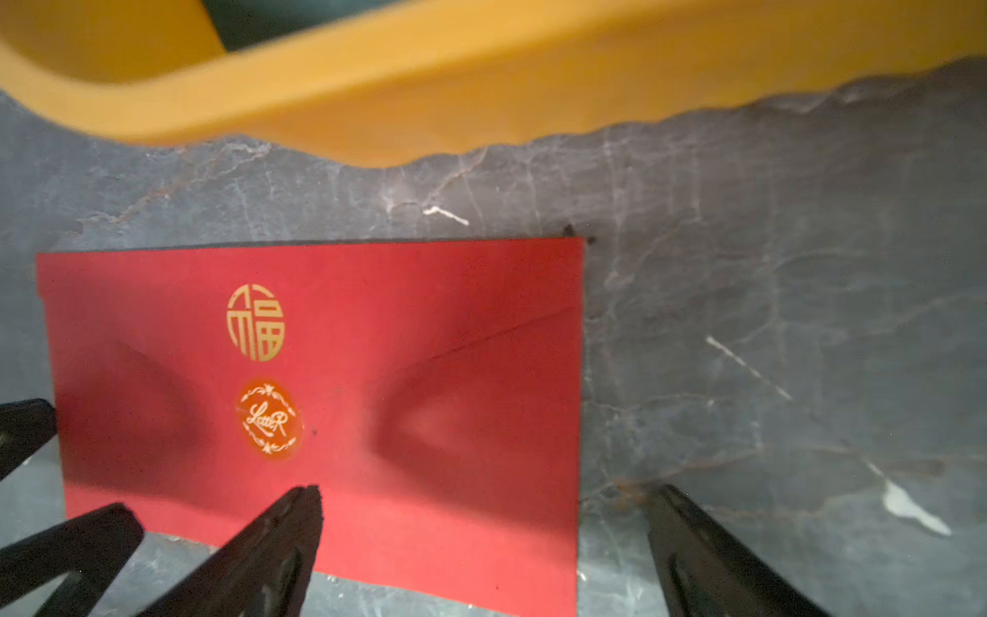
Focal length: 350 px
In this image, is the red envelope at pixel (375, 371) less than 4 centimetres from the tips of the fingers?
no
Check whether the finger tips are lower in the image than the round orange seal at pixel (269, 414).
yes
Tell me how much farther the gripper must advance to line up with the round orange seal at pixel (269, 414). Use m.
0.033
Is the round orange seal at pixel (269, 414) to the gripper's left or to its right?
left
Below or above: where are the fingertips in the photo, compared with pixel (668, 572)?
above
